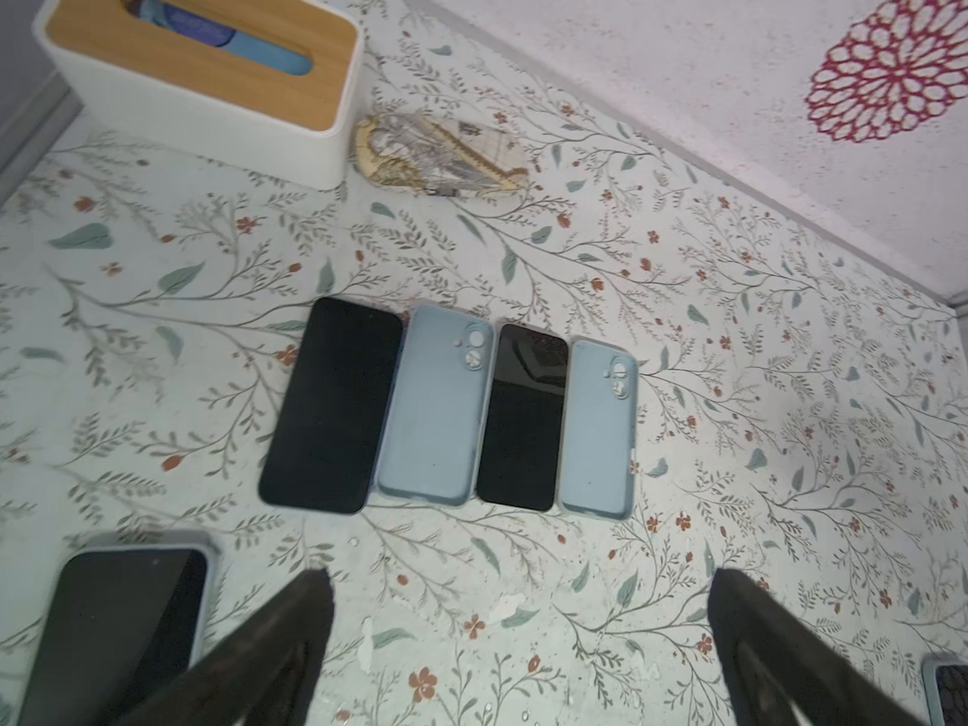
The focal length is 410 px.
Q: which way from the gripper is the pale blue phone case at (126, 622) in the image, left or right?
A: Left
Q: In relation to the patterned pouch, is the pale blue phone case at (126, 622) right or left in the image?
A: Left
Q: From the camera's point of view, does the pale blue phone case at (126, 622) need to move closer or farther to get to the patterned pouch?
A: Farther
Q: The patterned pouch remains still. In the picture, must the pale blue phone case at (126, 622) travel down or up to get to it?
A: Up
